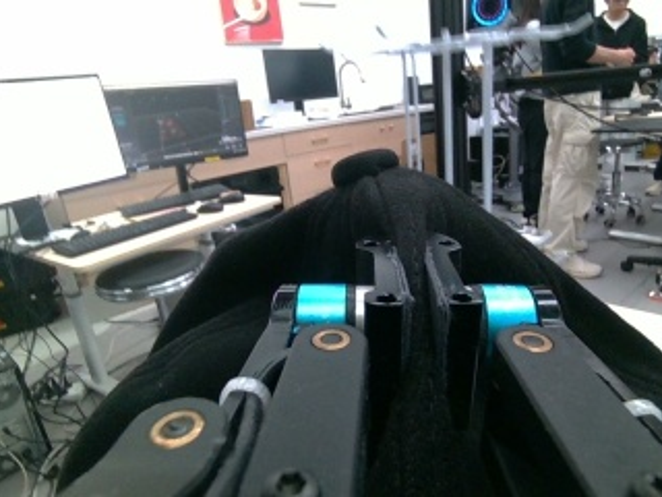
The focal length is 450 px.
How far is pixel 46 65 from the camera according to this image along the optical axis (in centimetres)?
250.9

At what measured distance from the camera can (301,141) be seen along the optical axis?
10.090ft

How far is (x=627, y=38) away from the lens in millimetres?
2146

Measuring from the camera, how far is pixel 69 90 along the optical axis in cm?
151.5

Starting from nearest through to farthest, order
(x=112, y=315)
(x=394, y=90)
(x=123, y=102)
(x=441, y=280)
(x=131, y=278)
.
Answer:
(x=441, y=280) → (x=131, y=278) → (x=123, y=102) → (x=112, y=315) → (x=394, y=90)

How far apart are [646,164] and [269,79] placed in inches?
144.56

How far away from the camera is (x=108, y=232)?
4.922 feet

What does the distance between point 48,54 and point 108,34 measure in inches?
13.41

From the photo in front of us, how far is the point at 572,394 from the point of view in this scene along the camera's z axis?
0.058 m

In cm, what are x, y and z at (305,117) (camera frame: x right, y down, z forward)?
(-18.4, -96.0, 330.4)

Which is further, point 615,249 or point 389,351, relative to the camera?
point 615,249

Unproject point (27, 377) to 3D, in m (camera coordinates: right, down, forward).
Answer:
(-1.281, 0.549, 1.979)

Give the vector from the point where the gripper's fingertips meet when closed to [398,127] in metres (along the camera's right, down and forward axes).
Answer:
(0.535, -0.993, 3.519)

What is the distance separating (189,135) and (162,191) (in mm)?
414

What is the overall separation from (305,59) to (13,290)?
2.391m

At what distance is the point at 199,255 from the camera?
148.0cm

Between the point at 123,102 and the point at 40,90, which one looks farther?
the point at 123,102

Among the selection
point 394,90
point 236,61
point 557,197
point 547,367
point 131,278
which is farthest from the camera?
point 394,90

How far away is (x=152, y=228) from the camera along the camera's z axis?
155.2cm

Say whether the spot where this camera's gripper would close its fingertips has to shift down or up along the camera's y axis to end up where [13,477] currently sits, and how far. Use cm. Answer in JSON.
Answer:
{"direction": "down", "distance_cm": 66.0}

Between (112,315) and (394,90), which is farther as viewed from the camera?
(394,90)

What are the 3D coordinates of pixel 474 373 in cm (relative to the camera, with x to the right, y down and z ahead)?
(2.7, 2.3, 8.2)

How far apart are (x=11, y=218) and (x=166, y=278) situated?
0.667 metres

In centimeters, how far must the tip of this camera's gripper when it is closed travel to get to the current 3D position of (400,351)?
3.2

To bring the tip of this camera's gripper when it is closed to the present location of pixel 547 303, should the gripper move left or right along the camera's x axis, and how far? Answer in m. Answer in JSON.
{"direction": "right", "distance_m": 0.023}

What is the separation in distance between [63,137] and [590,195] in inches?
91.02

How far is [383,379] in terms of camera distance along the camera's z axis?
8.4 cm
